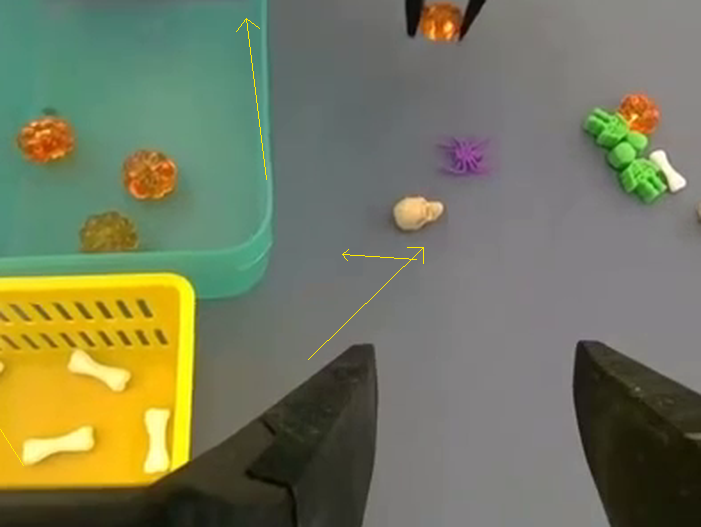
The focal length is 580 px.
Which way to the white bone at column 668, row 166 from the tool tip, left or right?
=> Right.
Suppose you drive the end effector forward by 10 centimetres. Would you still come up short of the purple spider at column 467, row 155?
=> Yes.
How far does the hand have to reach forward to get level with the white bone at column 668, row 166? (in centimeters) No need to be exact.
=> 22 centimetres.
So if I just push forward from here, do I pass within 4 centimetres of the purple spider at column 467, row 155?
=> Yes.
